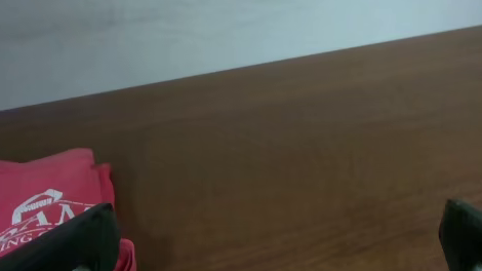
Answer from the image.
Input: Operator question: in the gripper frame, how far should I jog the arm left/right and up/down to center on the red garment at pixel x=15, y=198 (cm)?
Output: Move 24.2 cm left and 13.9 cm down.
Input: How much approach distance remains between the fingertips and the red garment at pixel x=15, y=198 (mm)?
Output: It's 158 mm.
